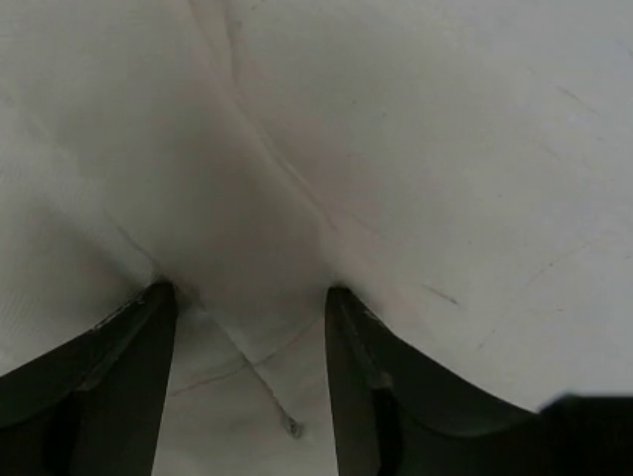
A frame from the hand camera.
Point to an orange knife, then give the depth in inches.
not in frame

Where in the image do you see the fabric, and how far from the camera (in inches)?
(14, 87), 5 inches

